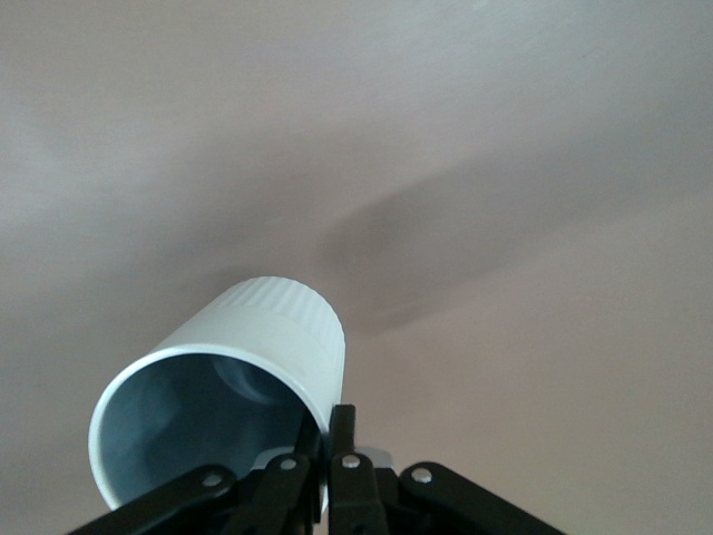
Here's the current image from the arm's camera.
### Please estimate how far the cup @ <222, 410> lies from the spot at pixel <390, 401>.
18.8 centimeters

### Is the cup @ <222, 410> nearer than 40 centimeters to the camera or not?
yes

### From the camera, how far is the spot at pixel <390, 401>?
35.8 centimeters

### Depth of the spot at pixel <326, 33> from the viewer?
26.0 centimeters

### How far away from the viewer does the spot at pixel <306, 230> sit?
30.4 centimeters

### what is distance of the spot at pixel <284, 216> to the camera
30.0 centimeters

